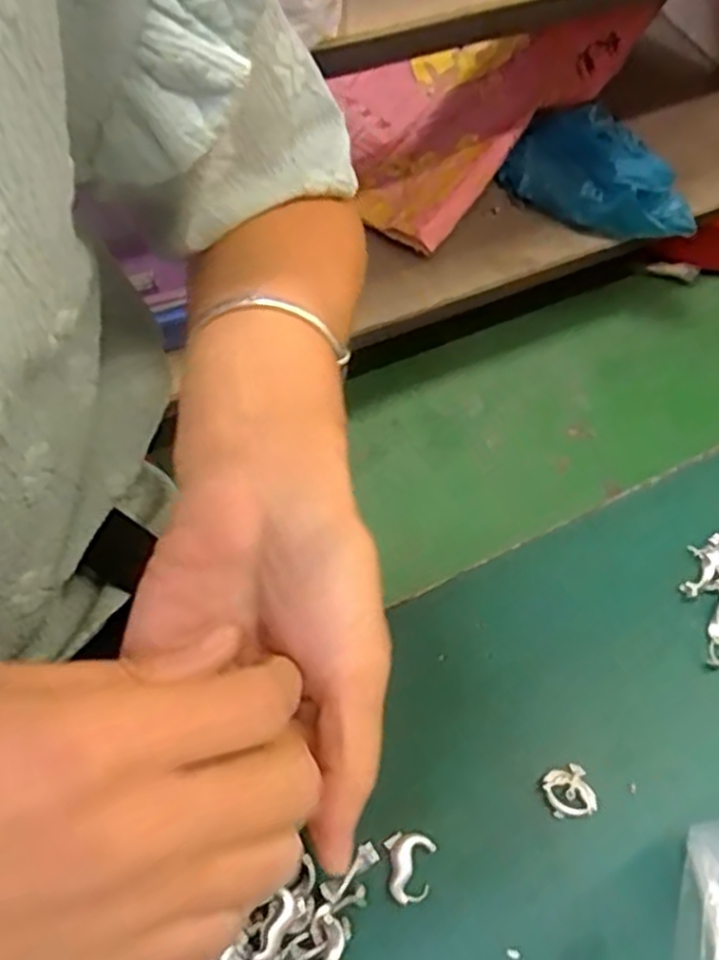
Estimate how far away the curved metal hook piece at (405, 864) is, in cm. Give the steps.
Endpoints: (408, 831), (408, 905)
Actual span ≈ 2.4 cm
Apparent span = 905 - 831 = 74 px
Focal length ≈ 760 px
Distance from the camera = focal length * actual span / apparent span = 760 * 2.4 / 74 = 24.6 cm
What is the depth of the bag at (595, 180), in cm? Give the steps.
Endpoints: (528, 125), (695, 231)
Actual span ≈ 28.3 cm
Apparent span = sqrt((695 - 528)^2 + (231 - 125)^2) = 198 px
Distance from the camera = focal length * actual span / apparent span = 760 * 28.3 / 198 = 108.6 cm
